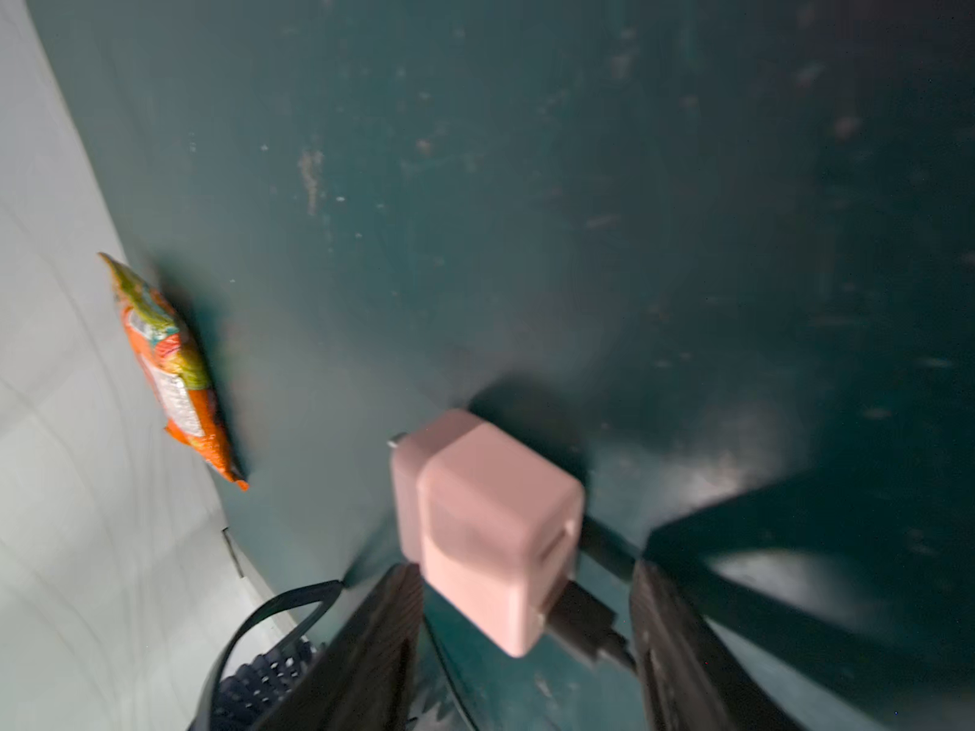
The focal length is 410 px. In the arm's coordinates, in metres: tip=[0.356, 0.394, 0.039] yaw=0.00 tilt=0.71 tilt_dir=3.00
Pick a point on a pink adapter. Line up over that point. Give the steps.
Pink adapter: pixel (489, 506)
Spot straight below the gripper: (513, 592)
Offset right in the image ≈ -0.006 m
Offset up in the image ≈ 0.021 m
Image right, in the arm's axes = (cos(yaw), sin(yaw)) = (cos(0.00), sin(0.00)) = (1.000, 0.000)
Image up, in the arm's axes = (-sin(yaw), cos(yaw)) = (0.000, 1.000)
Move = offset right · image right + offset up · image up = -0.006 · (1.000, 0.000) + 0.021 · (0.000, 1.000) = (-0.006, 0.021) m
Target = tip + move = (0.356, 0.394) + (-0.006, 0.021) = (0.350, 0.415) m
Length of the move = √((-0.006)² + 0.021²) = 0.022 m
Lined up before moving (within 0.02 m)? 0.022 ≥ 0.02, so no
